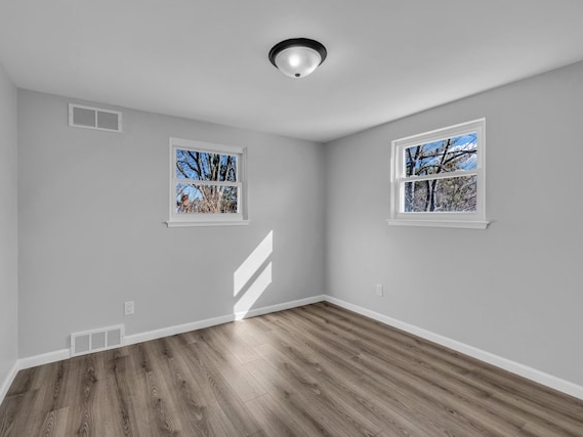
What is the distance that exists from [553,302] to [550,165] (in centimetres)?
105

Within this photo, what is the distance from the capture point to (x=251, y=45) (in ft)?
6.22

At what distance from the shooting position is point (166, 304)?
311 centimetres

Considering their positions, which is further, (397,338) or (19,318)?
(397,338)

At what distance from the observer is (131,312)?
2.90 m

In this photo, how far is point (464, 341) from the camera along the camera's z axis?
9.23 ft

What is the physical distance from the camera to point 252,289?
3747 millimetres

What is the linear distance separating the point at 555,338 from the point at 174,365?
10.1ft

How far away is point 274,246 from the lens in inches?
155

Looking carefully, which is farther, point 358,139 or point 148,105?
point 358,139

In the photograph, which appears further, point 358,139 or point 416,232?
point 358,139

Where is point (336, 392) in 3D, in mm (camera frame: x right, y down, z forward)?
(331, 1298, 2179)

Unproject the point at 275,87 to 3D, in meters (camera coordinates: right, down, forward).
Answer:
(-0.15, -1.14, 2.52)

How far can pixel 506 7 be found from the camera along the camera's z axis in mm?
1596

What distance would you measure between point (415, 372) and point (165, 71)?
316 centimetres

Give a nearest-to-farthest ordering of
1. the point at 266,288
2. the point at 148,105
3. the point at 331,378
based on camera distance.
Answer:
the point at 331,378 < the point at 148,105 < the point at 266,288

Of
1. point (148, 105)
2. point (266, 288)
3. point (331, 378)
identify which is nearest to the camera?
point (331, 378)

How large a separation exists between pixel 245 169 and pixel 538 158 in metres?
2.87

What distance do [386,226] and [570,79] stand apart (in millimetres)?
1953

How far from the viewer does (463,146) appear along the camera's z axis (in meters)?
2.92

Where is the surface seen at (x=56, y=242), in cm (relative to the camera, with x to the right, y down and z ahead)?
(-213, 21, 255)

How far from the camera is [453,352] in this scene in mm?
2829

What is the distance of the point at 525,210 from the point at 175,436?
3020 mm
